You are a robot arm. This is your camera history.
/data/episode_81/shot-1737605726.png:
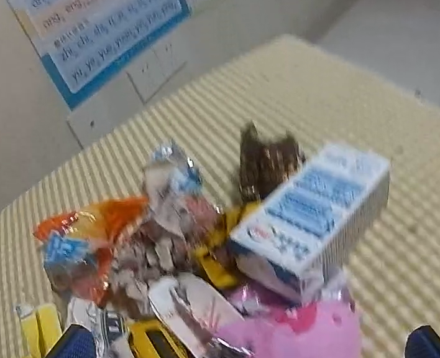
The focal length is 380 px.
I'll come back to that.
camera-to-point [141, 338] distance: 19.1 cm
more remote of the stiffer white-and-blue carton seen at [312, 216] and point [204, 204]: Point [204, 204]
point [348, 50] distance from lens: 133.2 cm
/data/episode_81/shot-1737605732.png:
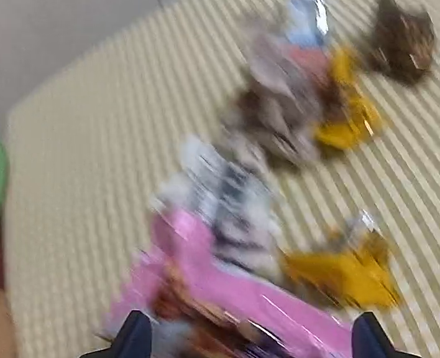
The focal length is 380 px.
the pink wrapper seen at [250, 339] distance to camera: 13.1 cm
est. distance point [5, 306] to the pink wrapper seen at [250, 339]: 21.8 cm
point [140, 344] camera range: 9.7 cm
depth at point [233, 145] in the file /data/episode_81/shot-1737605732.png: 23.0 cm
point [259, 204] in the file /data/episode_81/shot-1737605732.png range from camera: 20.6 cm
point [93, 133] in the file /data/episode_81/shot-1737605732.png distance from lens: 32.1 cm
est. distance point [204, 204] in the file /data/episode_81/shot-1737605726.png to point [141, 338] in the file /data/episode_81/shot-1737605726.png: 9.8 cm
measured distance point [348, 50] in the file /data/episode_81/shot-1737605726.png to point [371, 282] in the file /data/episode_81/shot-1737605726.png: 130.4 cm
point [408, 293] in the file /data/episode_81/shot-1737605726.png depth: 20.3 cm
